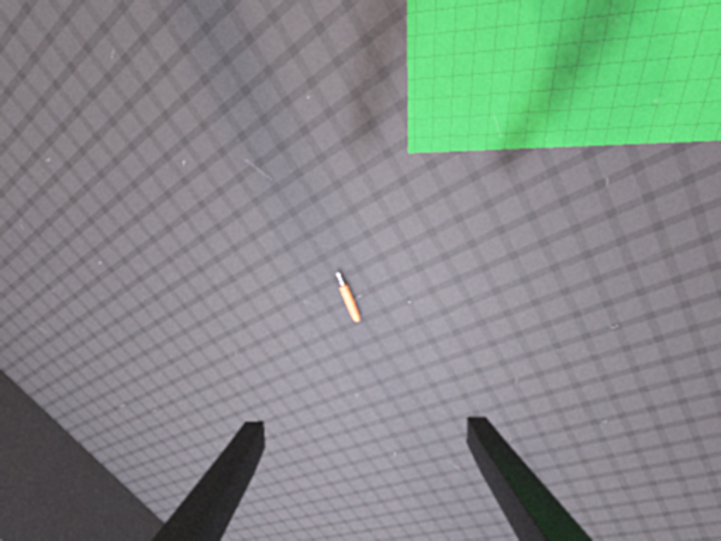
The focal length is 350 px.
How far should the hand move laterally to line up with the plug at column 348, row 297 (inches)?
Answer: 0.5 inches left
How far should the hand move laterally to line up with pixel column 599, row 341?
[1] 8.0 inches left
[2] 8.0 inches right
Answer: [2] 8.0 inches right
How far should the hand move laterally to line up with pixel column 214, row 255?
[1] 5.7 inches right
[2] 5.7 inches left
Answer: [2] 5.7 inches left
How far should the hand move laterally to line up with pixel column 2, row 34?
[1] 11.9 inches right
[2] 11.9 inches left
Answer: [2] 11.9 inches left
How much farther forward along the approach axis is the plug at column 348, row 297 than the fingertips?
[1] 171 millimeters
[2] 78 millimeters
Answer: [1] 171 millimeters
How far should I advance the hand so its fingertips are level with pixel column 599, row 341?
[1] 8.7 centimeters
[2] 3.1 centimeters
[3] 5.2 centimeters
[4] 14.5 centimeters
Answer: [4] 14.5 centimeters
